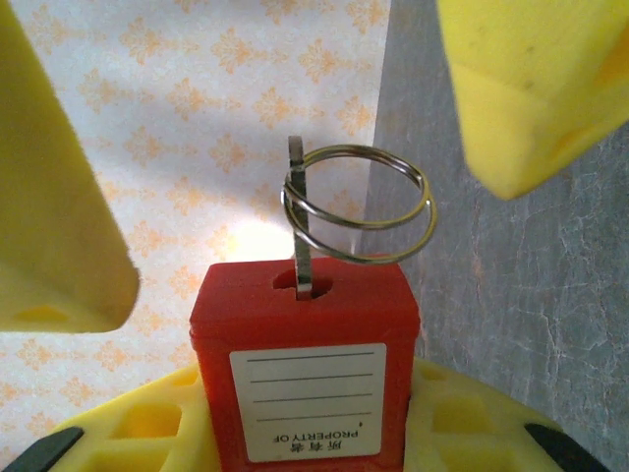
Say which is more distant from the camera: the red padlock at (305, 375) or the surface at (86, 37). the surface at (86, 37)
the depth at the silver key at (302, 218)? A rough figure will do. 7 centimeters
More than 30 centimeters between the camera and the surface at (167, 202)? yes
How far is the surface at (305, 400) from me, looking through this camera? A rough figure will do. 7 centimeters
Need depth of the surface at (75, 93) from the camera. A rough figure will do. 54 centimeters
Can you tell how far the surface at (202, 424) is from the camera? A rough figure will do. 7 centimeters
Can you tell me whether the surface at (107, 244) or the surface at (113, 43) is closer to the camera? the surface at (107, 244)
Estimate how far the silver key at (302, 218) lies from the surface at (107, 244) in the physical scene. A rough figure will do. 4 centimeters
